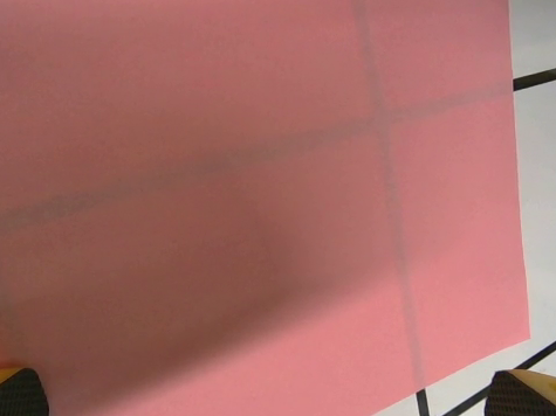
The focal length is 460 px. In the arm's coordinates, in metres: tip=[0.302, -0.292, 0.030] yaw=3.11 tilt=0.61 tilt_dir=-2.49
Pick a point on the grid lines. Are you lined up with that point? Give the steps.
Grid lines: pixel (179, 179)
Spot straight below the gripper: (221, 355)
Offset right in the image ≈ -0.009 m
Offset up in the image ≈ 0.043 m
Image right, in the arm's axes = (cos(yaw), sin(yaw)) = (cos(3.11), sin(3.11)) = (-1.000, 0.032)
Image up, in the arm's axes = (-sin(yaw), cos(yaw)) = (-0.032, -1.000)
Move = offset right × image right + offset up × image up = -0.009 × (-1.000, 0.032) + 0.043 × (-0.032, -1.000) = (0.008, -0.043) m
New position = tip + move = (0.302, -0.292) + (0.008, -0.043) = (0.310, -0.335) m
Length of the move = √(0.008² + (-0.043)²) = 0.044 m
Lined up (within 0.02 m)? 0.044 ≥ 0.02, so no
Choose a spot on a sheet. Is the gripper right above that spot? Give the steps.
Sheet: pixel (237, 173)
Spot straight below the gripper: (221, 355)
Offset right in the image ≈ 0.005 m
Offset up in the image ≈ 0.044 m
Image right, in the arm's axes = (cos(yaw), sin(yaw)) = (cos(3.11), sin(3.11)) = (-1.000, 0.032)
Image up, in the arm's axes = (-sin(yaw), cos(yaw)) = (-0.032, -1.000)
Move = offset right × image right + offset up × image up = 0.005 × (-1.000, 0.032) + 0.044 × (-0.032, -1.000) = (-0.006, -0.044) m
New position = tip + move = (0.302, -0.292) + (-0.006, -0.044) = (0.296, -0.336) m
Length of the move = √((-0.006)² + (-0.044)²) = 0.044 m
Lined up (within 0.02 m)? 0.044 ≥ 0.02, so no
